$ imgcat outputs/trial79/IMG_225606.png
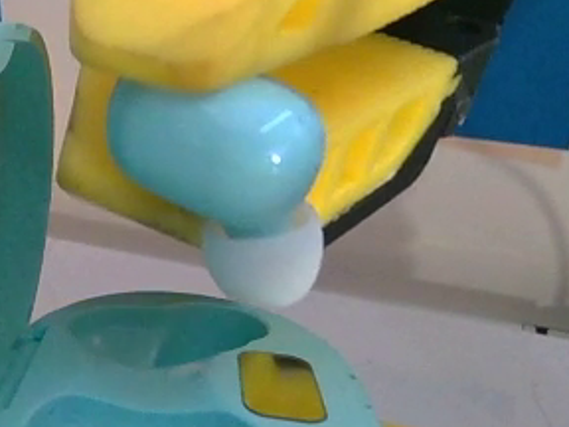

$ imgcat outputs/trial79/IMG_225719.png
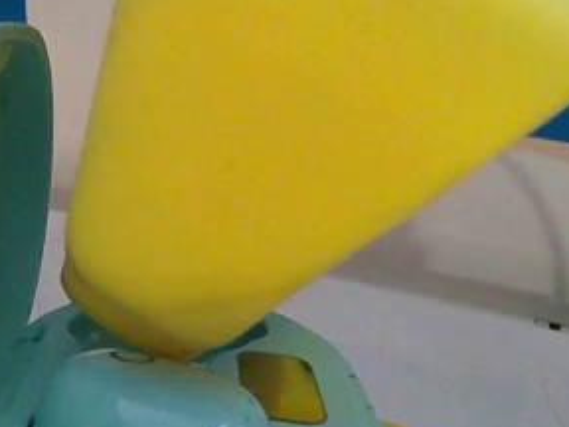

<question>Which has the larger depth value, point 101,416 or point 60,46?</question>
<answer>Point 60,46.</answer>
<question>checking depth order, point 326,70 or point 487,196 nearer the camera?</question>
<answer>Point 326,70.</answer>
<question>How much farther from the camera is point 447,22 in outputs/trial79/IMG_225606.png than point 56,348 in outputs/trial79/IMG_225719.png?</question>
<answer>5.0 cm.</answer>
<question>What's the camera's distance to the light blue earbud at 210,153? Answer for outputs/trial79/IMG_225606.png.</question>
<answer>6.7 cm.</answer>
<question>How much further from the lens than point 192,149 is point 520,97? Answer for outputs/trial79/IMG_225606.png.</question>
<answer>58.3 cm.</answer>
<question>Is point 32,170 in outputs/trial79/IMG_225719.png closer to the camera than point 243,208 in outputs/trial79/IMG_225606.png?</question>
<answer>Nope.</answer>
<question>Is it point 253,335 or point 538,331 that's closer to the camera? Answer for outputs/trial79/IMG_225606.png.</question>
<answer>Point 253,335.</answer>
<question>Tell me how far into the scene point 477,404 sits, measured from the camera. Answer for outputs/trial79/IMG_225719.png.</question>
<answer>55.6 cm.</answer>
